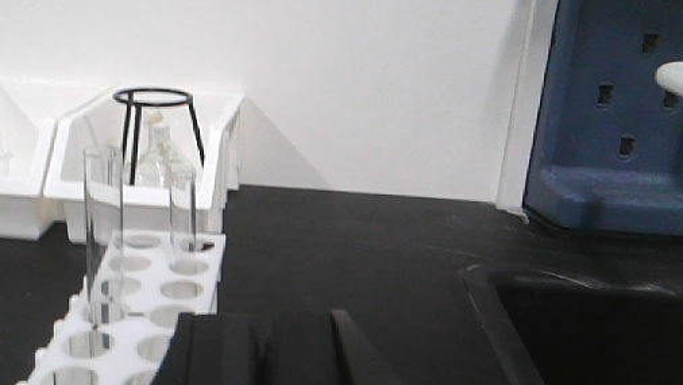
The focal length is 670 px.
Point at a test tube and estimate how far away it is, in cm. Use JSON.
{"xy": [104, 200], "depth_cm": 30.9}
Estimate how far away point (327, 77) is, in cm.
79.0
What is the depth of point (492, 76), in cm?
77.2
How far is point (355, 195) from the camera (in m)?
0.82
